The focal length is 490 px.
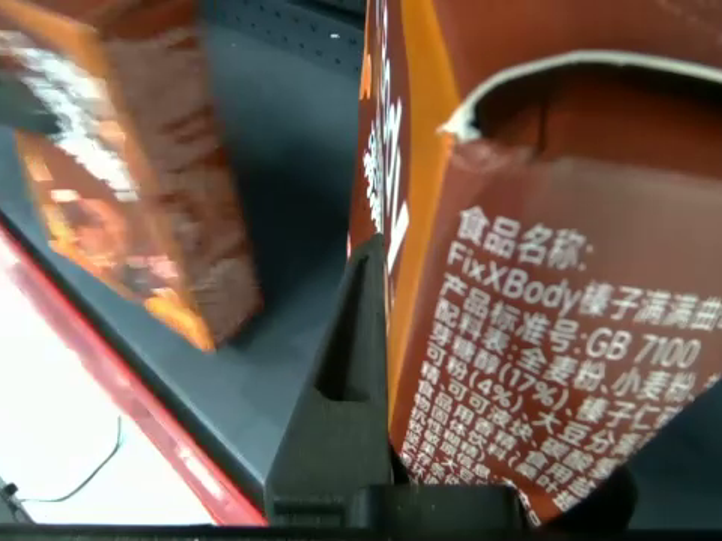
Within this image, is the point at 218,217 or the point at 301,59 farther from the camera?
the point at 301,59

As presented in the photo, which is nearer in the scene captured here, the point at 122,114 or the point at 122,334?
the point at 122,114

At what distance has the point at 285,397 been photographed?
26.7 cm

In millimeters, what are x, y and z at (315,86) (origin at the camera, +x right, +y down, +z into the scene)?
(-41, -166, 445)

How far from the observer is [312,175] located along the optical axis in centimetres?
37.4

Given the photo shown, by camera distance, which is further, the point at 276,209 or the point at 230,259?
the point at 276,209

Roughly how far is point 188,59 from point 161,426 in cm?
19.7

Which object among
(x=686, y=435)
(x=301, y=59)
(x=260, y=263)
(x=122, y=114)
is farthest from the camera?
(x=301, y=59)

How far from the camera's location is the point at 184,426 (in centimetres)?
27.0

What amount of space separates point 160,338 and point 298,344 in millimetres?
86

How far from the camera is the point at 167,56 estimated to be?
166 millimetres

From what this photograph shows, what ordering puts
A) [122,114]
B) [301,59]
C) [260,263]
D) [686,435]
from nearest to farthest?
[122,114]
[686,435]
[260,263]
[301,59]

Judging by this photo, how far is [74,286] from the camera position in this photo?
1.098ft

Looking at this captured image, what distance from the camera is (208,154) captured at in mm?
198

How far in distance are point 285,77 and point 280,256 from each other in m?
0.22

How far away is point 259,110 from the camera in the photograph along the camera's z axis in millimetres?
431

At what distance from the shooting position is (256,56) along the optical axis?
48.6 cm

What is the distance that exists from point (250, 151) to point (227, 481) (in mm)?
252

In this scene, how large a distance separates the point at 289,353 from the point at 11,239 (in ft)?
0.81

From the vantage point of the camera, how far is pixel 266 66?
1.553ft

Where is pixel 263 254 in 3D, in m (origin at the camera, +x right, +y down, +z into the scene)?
(-0.065, -0.010, 0.331)

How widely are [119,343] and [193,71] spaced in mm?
198

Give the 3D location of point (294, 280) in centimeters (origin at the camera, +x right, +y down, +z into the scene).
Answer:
(-4.3, 0.6, 31.6)
